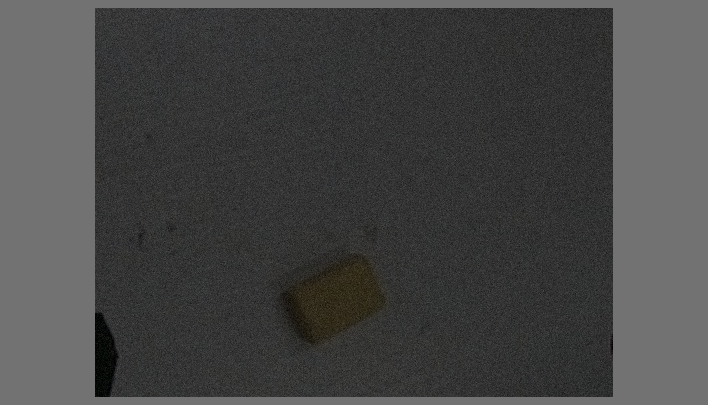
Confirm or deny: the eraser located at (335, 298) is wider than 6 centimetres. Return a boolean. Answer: false
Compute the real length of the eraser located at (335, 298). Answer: 3.5 centimetres
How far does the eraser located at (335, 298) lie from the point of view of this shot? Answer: 31.5 centimetres
